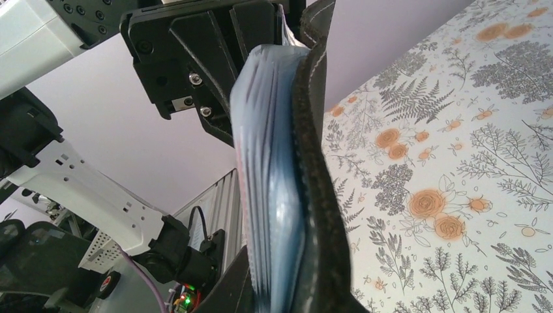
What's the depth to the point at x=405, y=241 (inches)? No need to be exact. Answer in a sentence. It's 13 in away.
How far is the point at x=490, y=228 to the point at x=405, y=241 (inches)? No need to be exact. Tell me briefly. roughly 3 in
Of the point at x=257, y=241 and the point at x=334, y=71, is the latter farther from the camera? yes
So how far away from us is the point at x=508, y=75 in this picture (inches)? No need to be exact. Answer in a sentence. The point at x=508, y=75 sits about 15 in away.
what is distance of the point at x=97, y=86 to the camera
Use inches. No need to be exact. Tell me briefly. 24 in or so.
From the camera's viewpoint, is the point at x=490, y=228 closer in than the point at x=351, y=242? yes
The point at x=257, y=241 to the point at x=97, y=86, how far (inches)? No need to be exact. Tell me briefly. Around 28 in, point to point.
